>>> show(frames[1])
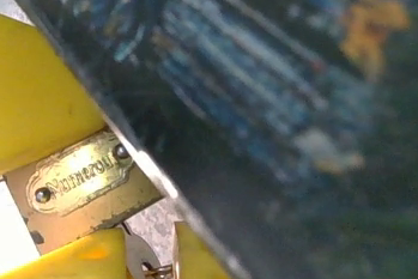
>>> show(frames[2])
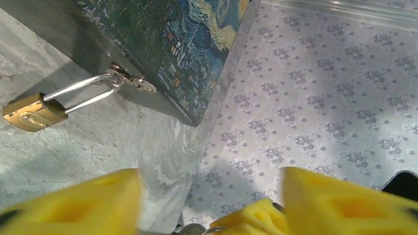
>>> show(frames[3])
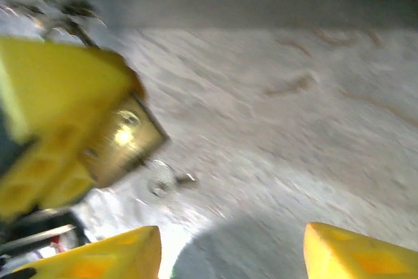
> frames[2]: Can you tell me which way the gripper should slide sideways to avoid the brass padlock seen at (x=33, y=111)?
Right.
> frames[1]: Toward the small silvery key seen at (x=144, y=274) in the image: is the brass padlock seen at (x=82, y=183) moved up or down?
Down.
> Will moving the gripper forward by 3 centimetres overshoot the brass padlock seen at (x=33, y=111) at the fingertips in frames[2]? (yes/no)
No.
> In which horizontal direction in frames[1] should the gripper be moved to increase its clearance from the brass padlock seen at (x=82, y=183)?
Right.
